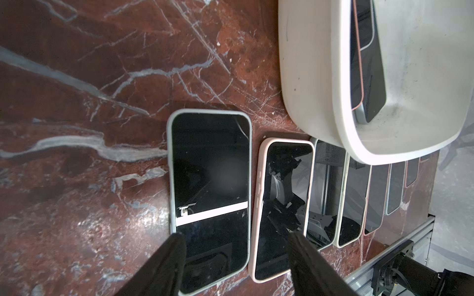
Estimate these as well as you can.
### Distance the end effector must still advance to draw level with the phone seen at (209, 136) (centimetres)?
6.6 centimeters

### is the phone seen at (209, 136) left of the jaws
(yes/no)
yes

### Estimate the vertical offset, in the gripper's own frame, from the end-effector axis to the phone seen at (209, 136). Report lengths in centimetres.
up: 3.3 centimeters

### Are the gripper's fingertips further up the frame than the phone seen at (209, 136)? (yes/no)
no

